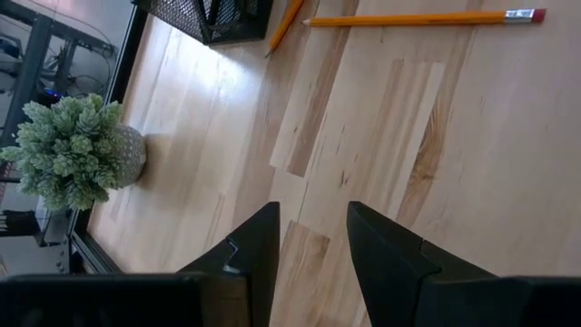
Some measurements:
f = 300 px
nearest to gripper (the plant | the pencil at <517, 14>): pencil
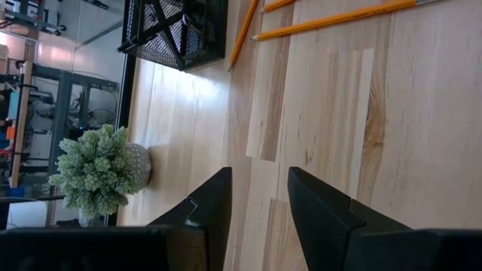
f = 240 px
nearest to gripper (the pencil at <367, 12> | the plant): pencil
